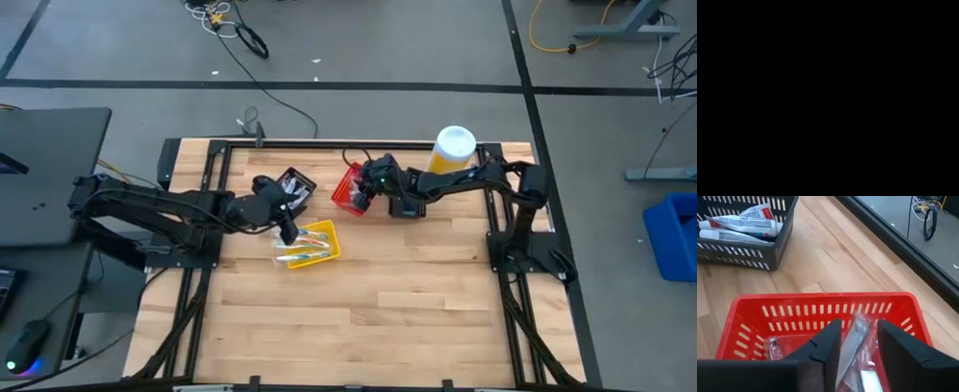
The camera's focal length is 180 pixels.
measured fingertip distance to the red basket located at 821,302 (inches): 2.2
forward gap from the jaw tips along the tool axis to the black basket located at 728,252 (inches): 3.9
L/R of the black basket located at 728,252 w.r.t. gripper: left
